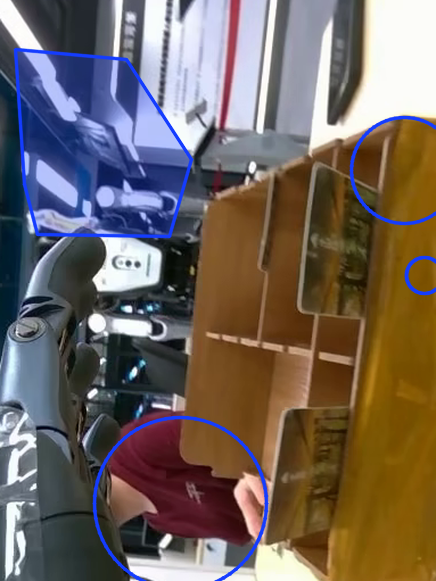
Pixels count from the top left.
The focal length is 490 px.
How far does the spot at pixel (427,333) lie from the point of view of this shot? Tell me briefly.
That's 0.196m.
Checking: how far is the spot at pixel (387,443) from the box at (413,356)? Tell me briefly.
~0.037m
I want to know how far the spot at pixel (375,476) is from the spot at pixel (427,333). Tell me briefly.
That's roughly 0.062m.
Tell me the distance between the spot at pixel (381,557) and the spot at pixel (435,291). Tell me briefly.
They're about 0.113m apart.
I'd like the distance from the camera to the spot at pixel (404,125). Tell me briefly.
0.200m, roughly.
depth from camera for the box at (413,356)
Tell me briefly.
Depth: 0.195m.
